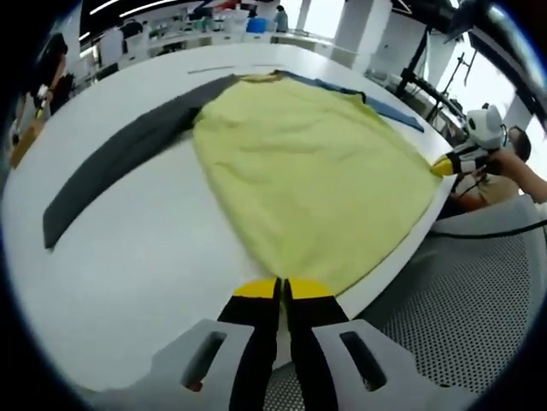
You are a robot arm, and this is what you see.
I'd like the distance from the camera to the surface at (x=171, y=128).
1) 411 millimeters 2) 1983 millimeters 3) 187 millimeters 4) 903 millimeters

3)

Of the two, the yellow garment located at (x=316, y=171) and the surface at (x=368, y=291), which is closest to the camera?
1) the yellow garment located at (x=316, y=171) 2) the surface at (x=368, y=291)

2)

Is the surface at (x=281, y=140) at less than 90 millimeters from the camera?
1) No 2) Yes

1)

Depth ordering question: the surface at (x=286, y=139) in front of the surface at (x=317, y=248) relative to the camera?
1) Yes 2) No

2)

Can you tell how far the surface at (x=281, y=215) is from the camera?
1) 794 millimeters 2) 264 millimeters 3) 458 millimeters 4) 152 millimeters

4)

